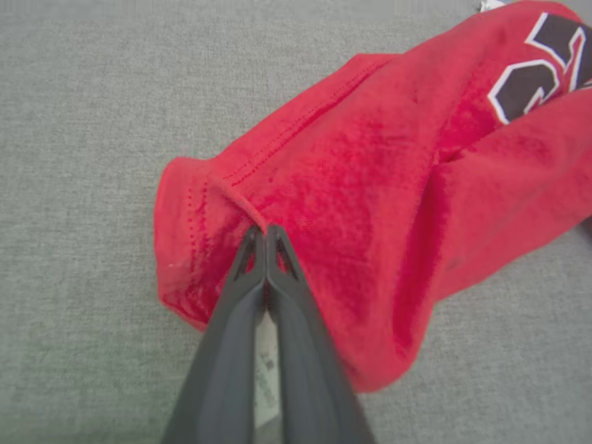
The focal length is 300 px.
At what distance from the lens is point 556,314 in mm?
140

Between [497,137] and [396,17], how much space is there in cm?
14.4

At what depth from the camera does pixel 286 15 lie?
0.638ft

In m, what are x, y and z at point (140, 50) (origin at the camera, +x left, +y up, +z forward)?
(0.087, 0.097, 0.157)

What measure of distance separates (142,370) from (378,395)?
0.086m

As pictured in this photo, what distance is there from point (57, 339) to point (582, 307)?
221mm

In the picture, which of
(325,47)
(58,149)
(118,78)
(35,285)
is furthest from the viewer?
(325,47)

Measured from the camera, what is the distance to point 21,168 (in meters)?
0.118

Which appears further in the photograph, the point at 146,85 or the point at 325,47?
the point at 325,47

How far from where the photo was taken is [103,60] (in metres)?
0.149

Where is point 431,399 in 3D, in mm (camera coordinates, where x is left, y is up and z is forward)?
(-51, -68, 118)

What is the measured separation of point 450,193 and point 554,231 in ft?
0.232

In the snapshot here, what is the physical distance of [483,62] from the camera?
0.147m

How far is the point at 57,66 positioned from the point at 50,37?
0.028 metres

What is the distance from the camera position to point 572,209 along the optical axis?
144 millimetres

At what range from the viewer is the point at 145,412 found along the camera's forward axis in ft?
0.318

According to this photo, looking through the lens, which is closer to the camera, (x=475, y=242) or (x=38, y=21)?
(x=475, y=242)

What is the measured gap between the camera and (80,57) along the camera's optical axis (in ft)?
0.487

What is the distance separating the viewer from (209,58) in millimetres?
162

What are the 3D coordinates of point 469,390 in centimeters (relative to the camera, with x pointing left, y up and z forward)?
(-6.8, -6.6, 12.1)

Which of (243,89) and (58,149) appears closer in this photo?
(58,149)

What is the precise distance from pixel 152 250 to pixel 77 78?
0.106 metres

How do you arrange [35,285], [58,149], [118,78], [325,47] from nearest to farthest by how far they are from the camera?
[35,285] → [58,149] → [118,78] → [325,47]
